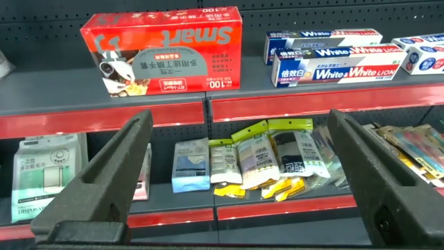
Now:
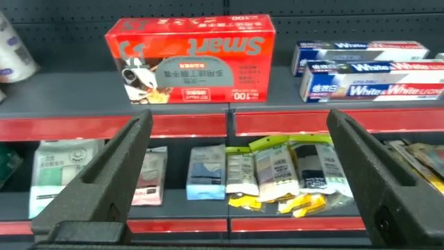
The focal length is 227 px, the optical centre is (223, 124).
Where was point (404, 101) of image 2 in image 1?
[364, 82]
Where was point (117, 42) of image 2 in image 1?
[93, 35]
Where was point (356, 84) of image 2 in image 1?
[320, 68]
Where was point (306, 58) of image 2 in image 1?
[276, 47]
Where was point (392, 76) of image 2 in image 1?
[351, 59]
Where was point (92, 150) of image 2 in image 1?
[75, 149]
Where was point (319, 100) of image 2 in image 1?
[289, 84]
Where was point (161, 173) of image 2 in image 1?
[146, 169]
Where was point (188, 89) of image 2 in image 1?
[165, 80]
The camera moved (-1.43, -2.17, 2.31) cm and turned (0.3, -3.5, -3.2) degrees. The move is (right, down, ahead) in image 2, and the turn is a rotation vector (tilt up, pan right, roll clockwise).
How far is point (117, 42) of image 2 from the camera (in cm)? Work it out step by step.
In image 1: (93, 35)
Lens distortion: small
Without the rotation = (93, 35) rotated by (-0.3, 3.5, 3.2) degrees = (116, 33)
Parallax in y = 33 − 42 = -9 px, too small to triangulate
Depth by eye ≈ 31.8 cm
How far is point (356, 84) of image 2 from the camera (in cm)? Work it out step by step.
In image 1: (320, 68)
Lens distortion: small
Without the rotation = (320, 68) rotated by (-0.3, 3.5, 3.2) degrees = (340, 74)
Parallax in x = 340 − 356 = -16 px
Pixels from centre = 340 − 223 = 117 px
Depth = (focal length × move right − pixels from centre × move ahead) ÷ parallax = (227 × (-1.43) − 117 × 2.31) ÷ (-16) = (-324.61 − 270.27) ÷ (-16) = -594.88 ÷ (-16) = 37.2 cm
